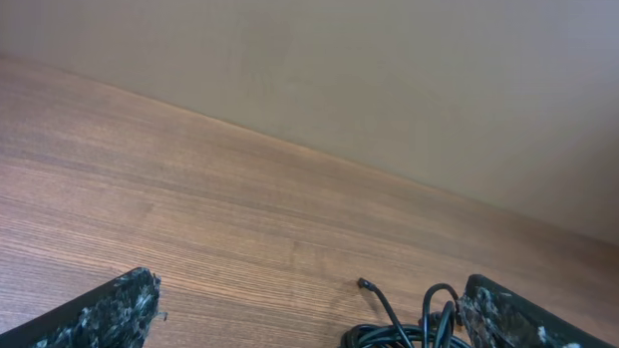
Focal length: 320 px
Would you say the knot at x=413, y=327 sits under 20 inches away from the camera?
yes
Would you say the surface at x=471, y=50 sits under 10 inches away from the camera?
no
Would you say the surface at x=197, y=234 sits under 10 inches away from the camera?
no
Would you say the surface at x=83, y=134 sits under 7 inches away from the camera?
no
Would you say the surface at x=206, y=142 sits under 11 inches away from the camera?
no
